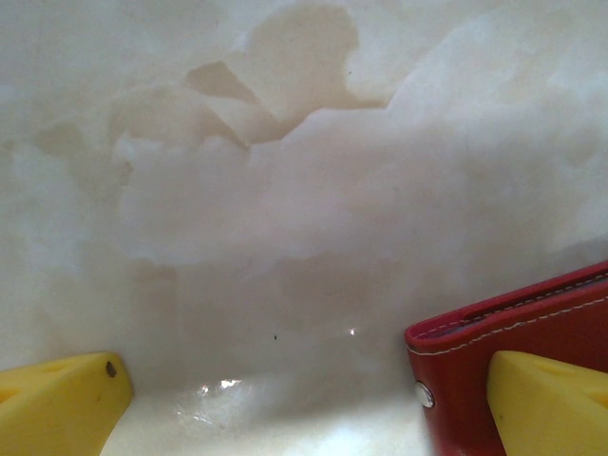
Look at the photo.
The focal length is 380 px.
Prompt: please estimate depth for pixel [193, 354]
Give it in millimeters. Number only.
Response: 93

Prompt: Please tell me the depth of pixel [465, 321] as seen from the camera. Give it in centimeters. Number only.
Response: 9.6

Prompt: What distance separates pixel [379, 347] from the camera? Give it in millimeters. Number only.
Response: 99

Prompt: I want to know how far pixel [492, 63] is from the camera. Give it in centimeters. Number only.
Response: 9.1

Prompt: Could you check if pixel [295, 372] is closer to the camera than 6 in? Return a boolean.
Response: True

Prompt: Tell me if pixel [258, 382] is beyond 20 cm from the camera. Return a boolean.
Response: False

